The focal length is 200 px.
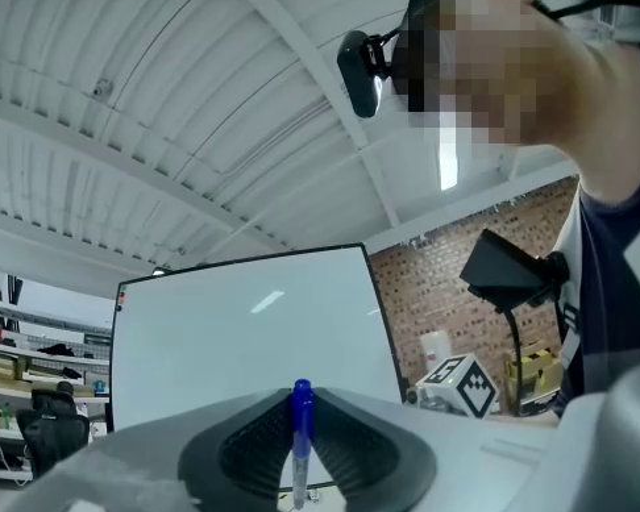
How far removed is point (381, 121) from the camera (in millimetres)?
1494

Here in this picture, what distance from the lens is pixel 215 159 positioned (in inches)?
58.17

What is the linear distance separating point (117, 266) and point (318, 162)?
276.8 centimetres

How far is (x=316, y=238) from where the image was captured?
2.775m

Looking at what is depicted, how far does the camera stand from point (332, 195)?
215.7 centimetres

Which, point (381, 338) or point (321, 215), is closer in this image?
point (381, 338)

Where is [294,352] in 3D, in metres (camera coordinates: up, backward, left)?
(-0.327, -0.621, 0.083)

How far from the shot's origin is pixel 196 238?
2.163 m

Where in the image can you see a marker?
(298, 453)

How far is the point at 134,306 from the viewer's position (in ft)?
2.063

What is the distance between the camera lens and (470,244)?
6.574 ft

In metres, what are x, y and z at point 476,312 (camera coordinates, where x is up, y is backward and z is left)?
(-0.521, -1.758, -1.625)

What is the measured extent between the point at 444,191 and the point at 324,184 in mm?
1531

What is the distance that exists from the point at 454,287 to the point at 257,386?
2.157 m

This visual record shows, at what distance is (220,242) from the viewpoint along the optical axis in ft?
6.920

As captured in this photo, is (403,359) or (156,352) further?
(403,359)

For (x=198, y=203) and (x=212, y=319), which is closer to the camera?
(x=212, y=319)

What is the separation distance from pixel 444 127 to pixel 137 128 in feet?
7.014
